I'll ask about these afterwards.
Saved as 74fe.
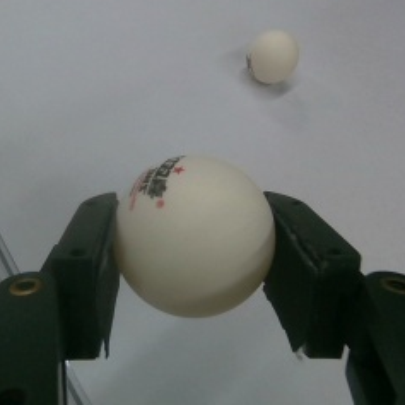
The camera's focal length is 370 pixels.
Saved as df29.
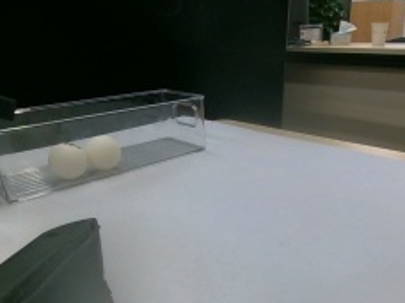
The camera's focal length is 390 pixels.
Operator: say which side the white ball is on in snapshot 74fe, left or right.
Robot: Right
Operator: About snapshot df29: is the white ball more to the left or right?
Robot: Left
